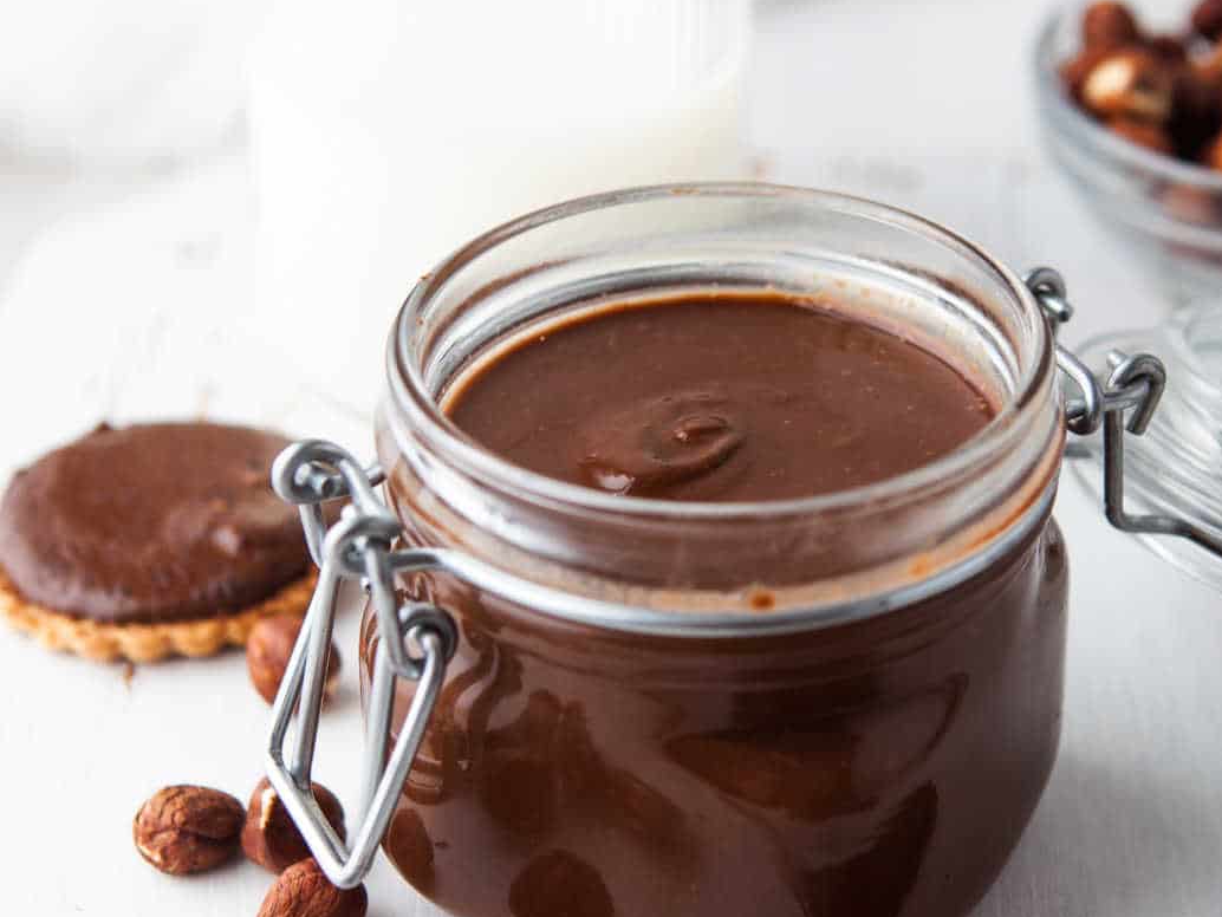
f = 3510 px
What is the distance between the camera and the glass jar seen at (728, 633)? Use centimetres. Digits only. 43.7
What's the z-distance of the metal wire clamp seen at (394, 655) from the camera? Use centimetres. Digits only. 44.7
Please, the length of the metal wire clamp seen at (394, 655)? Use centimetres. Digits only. 5.7
